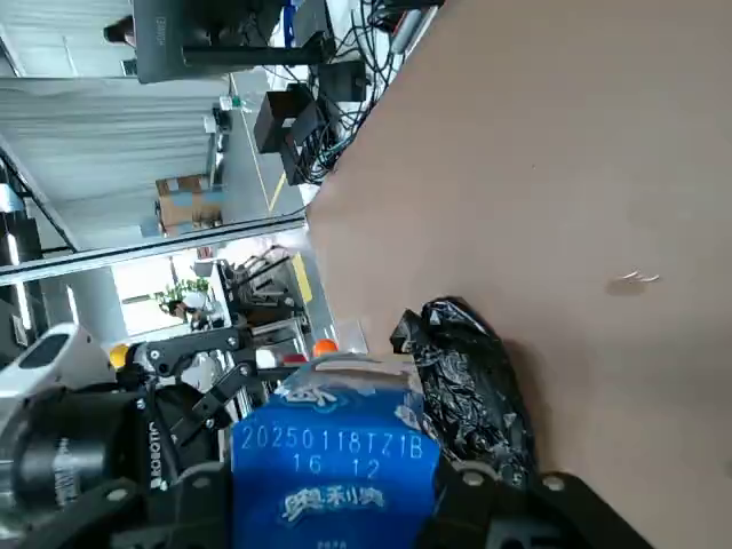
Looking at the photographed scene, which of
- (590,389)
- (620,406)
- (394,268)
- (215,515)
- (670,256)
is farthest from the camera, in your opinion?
(394,268)

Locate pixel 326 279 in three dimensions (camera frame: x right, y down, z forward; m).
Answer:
(-0.133, 0.010, 1.433)

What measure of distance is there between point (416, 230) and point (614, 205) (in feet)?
1.39

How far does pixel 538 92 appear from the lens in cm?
56.1

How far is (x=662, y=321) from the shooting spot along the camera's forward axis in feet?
1.57

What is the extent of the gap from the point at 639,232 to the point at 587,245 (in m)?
0.07

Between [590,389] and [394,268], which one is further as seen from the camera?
[394,268]

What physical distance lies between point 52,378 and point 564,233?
1.806 feet

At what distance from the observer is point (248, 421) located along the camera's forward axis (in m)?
0.12

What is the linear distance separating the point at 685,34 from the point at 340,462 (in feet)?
1.63

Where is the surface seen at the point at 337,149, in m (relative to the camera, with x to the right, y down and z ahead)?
(-0.075, -0.319, 1.110)

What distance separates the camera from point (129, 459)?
0.22m

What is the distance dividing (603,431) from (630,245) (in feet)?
0.84

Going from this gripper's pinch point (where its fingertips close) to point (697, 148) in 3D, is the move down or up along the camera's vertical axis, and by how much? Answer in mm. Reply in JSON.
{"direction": "up", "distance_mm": 176}

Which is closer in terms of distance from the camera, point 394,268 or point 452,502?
point 452,502

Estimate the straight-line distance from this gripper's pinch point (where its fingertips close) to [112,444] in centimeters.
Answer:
12.6

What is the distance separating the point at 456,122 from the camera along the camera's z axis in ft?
2.33

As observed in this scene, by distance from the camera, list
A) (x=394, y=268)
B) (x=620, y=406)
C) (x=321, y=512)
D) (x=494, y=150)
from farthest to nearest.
(x=394, y=268) → (x=494, y=150) → (x=620, y=406) → (x=321, y=512)

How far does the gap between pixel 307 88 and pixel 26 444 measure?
1101 millimetres

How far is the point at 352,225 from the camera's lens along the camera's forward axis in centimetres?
115.8

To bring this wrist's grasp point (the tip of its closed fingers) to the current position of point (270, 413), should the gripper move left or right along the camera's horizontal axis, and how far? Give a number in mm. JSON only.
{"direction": "left", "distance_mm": 18}

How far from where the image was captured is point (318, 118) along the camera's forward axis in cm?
111.7

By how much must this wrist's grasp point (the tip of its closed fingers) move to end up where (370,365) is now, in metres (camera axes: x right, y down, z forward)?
(0.009, -0.021, 0.011)

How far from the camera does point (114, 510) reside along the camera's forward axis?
99 mm

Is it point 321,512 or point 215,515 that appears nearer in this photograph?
point 215,515

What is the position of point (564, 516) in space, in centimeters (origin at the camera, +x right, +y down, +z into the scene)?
(4.0, 4.9, 9.0)

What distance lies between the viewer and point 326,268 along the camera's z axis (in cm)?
141.5
